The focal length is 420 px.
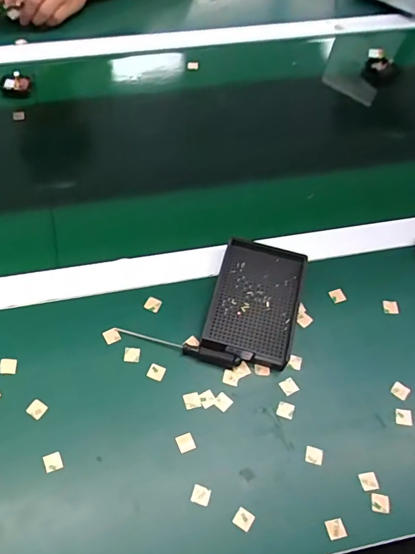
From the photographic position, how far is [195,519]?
13.51 inches

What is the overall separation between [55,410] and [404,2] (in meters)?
0.891

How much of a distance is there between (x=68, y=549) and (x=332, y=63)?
1.040 m

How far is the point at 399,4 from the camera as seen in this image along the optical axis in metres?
0.865

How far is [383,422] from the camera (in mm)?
424

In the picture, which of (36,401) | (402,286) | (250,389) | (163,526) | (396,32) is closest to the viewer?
(163,526)

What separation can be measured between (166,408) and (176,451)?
4.3 centimetres

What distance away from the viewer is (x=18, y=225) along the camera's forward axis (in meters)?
1.193

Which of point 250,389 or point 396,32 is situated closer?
point 250,389

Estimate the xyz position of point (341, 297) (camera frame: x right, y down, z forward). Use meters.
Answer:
(0.148, 0.029, 0.503)

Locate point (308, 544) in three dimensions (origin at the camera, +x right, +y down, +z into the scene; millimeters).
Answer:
(88, 232, 345)

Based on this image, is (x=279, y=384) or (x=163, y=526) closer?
(x=163, y=526)

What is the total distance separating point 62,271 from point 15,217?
0.788 metres

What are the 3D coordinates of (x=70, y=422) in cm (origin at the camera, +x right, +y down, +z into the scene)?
(-13.1, 14.0, 37.6)

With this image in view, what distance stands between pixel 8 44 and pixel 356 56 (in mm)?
648

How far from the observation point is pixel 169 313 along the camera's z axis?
458mm

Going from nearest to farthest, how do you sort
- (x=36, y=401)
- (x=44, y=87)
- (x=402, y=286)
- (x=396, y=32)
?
(x=36, y=401) < (x=402, y=286) < (x=396, y=32) < (x=44, y=87)

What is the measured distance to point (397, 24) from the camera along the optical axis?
2.903ft

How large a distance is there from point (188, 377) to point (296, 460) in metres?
0.129

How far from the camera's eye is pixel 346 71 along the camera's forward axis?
1002 millimetres

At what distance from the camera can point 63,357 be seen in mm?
412

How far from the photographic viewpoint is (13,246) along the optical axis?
3.961 ft

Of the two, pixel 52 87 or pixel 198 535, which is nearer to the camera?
pixel 198 535
